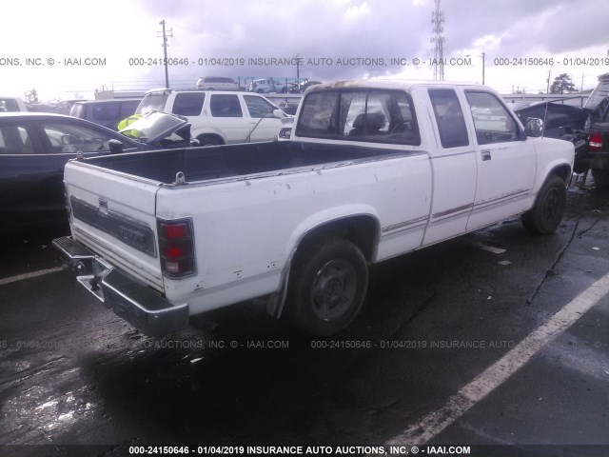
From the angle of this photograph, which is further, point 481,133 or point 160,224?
point 481,133

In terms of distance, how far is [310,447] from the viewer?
8.77 feet

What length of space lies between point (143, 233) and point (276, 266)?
2.77 ft

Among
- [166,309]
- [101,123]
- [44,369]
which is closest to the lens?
[166,309]

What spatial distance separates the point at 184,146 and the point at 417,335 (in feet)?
14.5

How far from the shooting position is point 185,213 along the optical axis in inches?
108

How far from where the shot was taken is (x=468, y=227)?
4844mm

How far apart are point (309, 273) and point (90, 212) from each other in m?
1.69

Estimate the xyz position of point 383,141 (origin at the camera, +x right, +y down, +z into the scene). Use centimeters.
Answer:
(72, -80, 457)

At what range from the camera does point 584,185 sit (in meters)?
9.86

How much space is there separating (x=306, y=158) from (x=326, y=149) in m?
0.29

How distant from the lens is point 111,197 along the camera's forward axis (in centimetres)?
331

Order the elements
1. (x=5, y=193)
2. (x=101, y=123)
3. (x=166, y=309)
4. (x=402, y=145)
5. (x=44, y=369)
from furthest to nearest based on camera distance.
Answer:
(x=101, y=123) > (x=5, y=193) > (x=402, y=145) > (x=44, y=369) > (x=166, y=309)

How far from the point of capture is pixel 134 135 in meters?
6.55

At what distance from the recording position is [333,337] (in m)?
3.86

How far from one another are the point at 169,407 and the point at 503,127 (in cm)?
427

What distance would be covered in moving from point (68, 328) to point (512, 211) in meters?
4.51

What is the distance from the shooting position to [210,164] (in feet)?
15.9

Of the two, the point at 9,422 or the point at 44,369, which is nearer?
the point at 9,422

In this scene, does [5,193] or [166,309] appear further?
[5,193]

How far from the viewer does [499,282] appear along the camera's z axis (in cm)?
489

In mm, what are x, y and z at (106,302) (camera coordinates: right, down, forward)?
(-1277, 475, 3211)

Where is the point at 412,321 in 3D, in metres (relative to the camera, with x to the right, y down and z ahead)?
(0.89, 0.77, 4.12)
